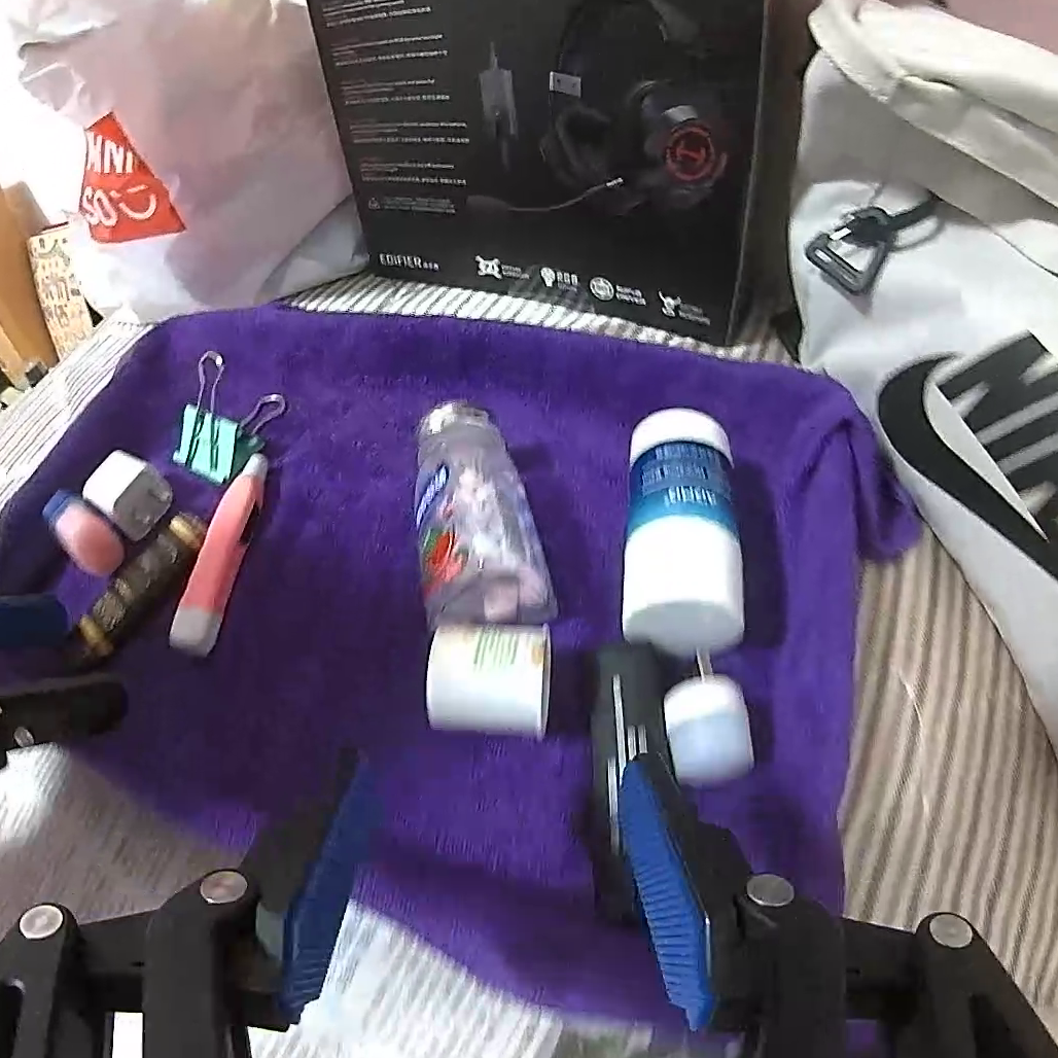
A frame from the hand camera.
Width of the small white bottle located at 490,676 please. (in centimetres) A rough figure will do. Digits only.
3

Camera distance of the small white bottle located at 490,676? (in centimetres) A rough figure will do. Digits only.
17

